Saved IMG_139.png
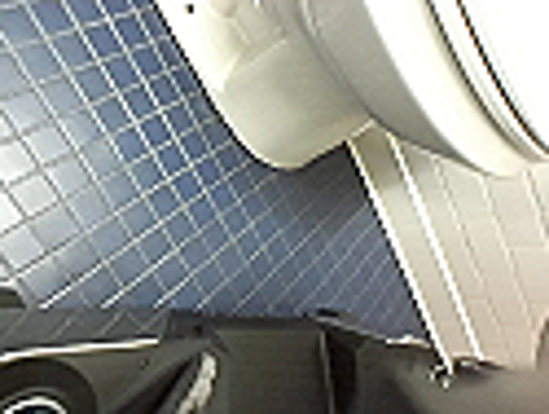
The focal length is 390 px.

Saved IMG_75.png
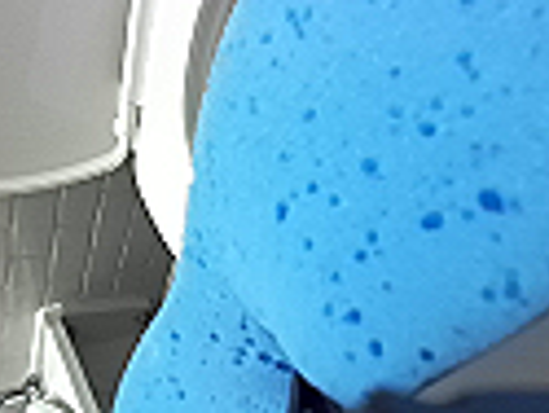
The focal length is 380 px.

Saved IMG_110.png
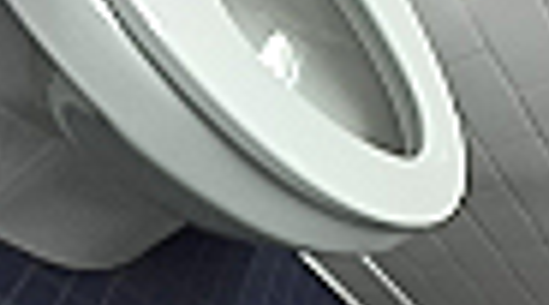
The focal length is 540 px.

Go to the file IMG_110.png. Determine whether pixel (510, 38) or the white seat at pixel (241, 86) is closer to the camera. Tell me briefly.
Looks like the white seat at pixel (241, 86).

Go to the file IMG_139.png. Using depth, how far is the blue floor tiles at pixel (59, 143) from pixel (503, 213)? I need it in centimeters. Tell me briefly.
Looks like 85.1 centimetres.

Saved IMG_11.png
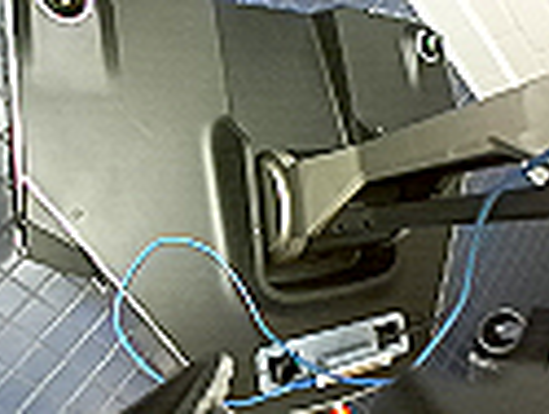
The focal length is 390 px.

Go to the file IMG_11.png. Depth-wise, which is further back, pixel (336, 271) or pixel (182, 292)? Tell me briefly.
Pixel (336, 271) is more distant.

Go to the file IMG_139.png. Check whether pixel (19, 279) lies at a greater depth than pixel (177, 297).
No

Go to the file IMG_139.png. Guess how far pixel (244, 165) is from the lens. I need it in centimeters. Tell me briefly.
Around 76.5 centimetres.

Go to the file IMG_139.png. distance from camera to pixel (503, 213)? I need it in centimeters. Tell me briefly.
About 85.0 centimetres from the camera.

